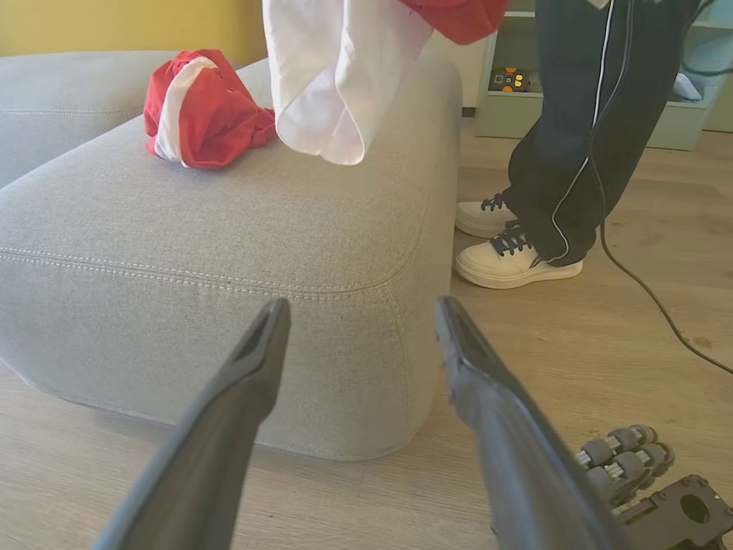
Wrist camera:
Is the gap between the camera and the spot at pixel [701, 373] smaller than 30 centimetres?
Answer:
No.
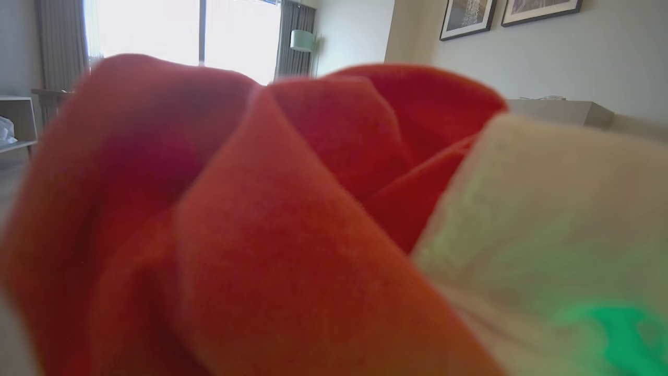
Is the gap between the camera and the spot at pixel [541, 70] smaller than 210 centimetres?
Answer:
Yes.
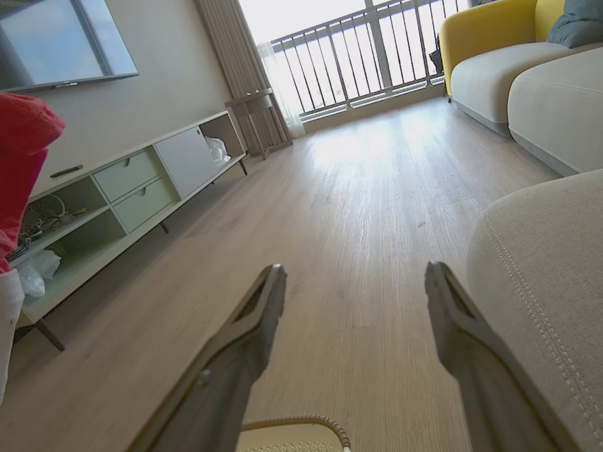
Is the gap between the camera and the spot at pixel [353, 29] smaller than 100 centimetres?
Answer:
No.
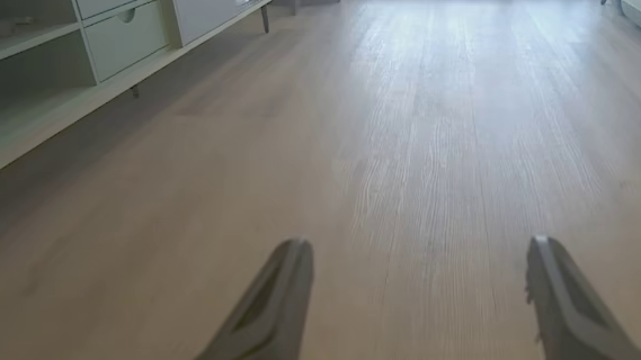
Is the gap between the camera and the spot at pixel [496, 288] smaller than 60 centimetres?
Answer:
No.
